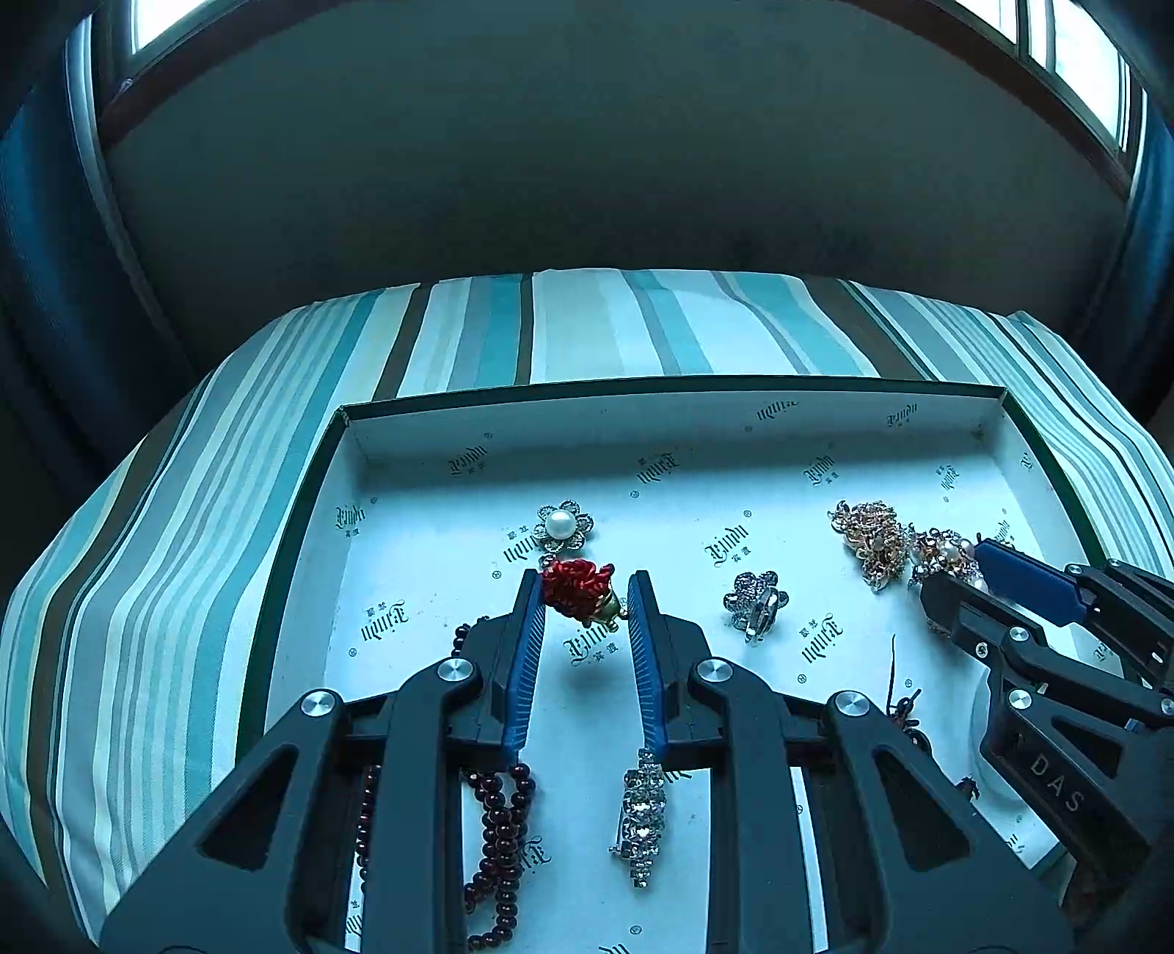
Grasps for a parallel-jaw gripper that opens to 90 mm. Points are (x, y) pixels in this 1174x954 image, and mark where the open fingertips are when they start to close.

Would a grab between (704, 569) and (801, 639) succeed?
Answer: Yes

